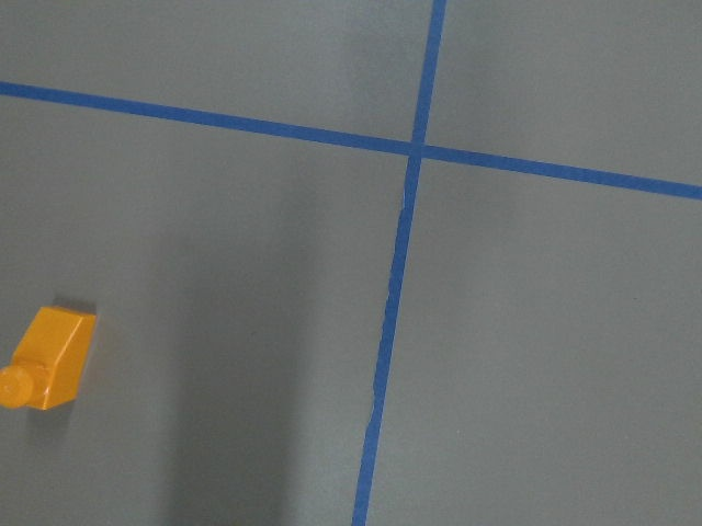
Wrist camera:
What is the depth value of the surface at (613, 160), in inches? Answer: 15.0
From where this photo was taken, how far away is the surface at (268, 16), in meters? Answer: 0.386
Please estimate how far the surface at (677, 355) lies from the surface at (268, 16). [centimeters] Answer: 39.7
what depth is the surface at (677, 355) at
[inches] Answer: 14.7
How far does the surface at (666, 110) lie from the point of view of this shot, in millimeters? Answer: 382
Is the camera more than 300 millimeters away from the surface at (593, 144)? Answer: yes
